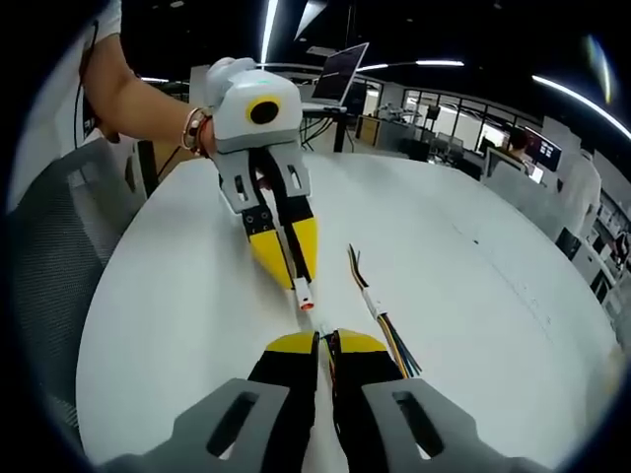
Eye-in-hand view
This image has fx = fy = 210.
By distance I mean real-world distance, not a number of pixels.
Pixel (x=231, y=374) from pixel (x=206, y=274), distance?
Roughly 4.4 inches in a straight line.
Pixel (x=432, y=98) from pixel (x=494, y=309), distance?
Roughly 273.2 inches in a straight line.
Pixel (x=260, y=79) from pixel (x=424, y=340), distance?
Roughly 10.2 inches in a straight line.
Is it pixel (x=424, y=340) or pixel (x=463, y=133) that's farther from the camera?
Pixel (x=463, y=133) lies farther out.
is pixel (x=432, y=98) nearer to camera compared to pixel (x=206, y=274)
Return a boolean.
False
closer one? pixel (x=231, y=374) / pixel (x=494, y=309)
The nearer one is pixel (x=231, y=374).
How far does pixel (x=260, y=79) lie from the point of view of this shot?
The depth is 4.6 inches.
